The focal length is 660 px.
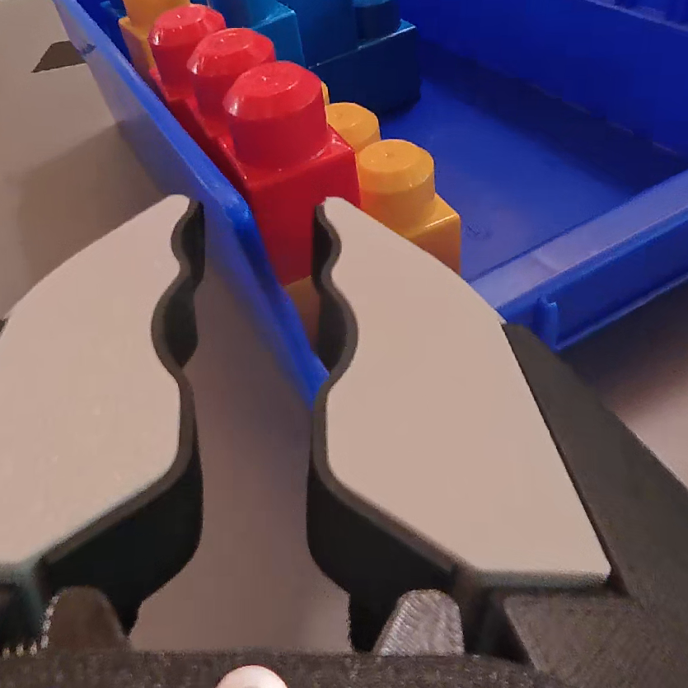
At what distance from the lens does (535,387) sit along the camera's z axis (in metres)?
0.089

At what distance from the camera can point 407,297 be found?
10.0 cm

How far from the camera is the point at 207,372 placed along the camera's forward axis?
232mm

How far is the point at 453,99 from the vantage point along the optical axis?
32.4 cm

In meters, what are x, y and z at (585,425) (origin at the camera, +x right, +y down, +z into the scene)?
(0.028, 0.009, 0.085)

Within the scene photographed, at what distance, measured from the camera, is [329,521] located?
7.6 cm

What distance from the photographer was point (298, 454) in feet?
0.682

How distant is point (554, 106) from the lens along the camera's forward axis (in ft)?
1.018

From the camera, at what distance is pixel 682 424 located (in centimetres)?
20.4

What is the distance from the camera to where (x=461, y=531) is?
7.1cm
